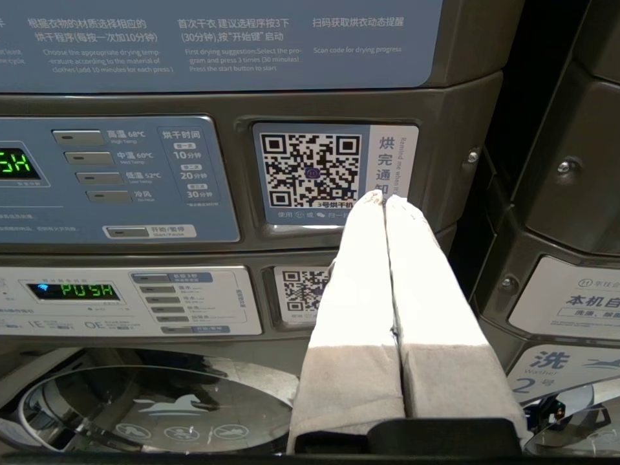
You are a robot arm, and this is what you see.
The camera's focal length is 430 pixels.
A gripper closing on the QR sticker @ (311, 160) needs an opening of about 60 mm.
